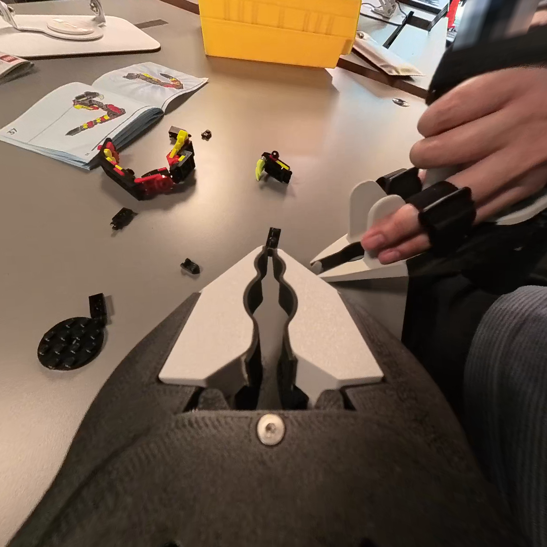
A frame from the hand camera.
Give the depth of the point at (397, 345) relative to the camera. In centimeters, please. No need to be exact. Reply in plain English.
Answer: The depth of the point at (397, 345) is 7 cm.
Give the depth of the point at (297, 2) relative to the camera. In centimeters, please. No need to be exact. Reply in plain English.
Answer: The depth of the point at (297, 2) is 38 cm.
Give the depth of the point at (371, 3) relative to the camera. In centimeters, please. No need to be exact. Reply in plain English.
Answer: The depth of the point at (371, 3) is 97 cm.
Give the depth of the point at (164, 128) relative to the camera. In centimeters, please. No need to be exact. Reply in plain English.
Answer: The depth of the point at (164, 128) is 28 cm.
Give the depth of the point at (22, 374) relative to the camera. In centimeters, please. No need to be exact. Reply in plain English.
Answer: The depth of the point at (22, 374) is 13 cm.
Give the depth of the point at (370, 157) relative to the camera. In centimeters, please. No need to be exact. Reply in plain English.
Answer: The depth of the point at (370, 157) is 33 cm.
